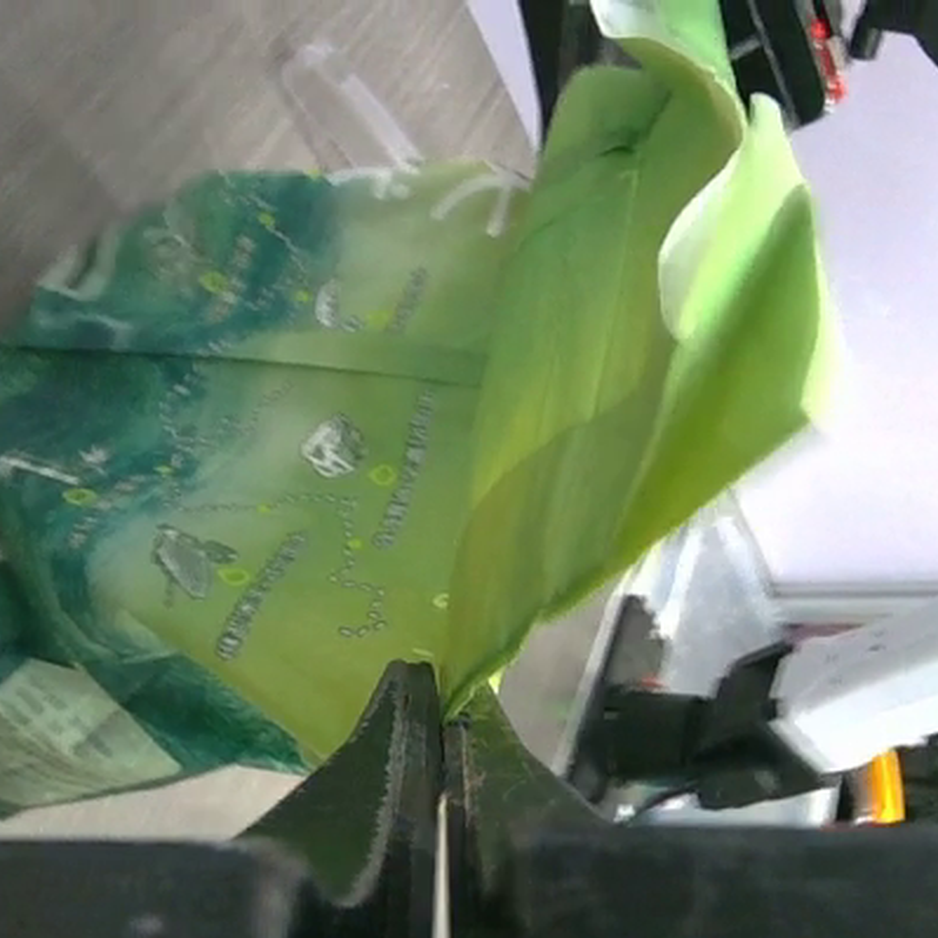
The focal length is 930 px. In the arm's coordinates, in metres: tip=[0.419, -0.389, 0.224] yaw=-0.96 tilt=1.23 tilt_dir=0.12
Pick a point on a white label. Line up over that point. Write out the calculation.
White label: at (48, 739)
Where the gripper would land: (31, 677)
Error right in the picture: about 0.005 m
Error up in the picture: about -0.016 m
Picture right, in the arm's axes = (cos(yaw), sin(yaw)) = (cos(-0.96), sin(-0.96)) = (0.574, -0.819)
Picture up, in the arm's axes = (-sin(yaw), cos(yaw)) = (0.819, 0.574)
Move = error right * picture right + error up * picture up = 0.005 * (0.574, -0.819) + (-0.016) * (0.819, 0.574) = (-0.010, -0.013) m
Target = tip + move = (0.419, -0.389) + (-0.010, -0.013) = (0.409, -0.402) m
Distance to move = sqrt((-0.010)^2 + (-0.013)^2) = 0.016 m
Lined up to begin with (within 0.02 m)? 0.016 < 0.02, so yes
